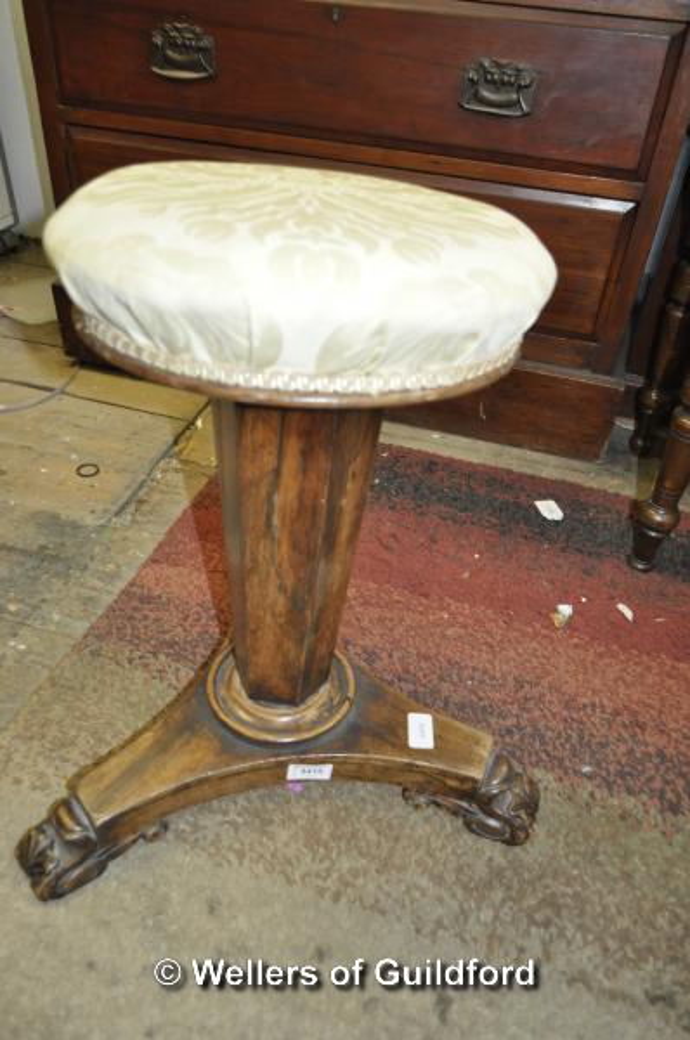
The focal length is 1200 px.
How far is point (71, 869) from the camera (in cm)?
114.0
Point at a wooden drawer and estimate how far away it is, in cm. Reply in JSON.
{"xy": [541, 210], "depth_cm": 158.8}
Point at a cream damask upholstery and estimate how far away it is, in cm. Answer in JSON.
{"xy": [299, 279], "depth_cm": 84.1}
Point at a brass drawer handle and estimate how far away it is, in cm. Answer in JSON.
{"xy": [498, 87], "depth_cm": 150.7}
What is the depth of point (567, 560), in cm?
161.9
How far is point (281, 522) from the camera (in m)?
1.053
